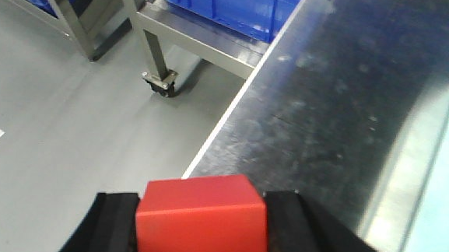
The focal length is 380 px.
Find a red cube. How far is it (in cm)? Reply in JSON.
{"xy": [202, 231], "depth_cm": 10.1}
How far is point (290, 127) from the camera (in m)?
0.289
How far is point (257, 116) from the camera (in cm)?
29.6
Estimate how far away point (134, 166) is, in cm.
114.8
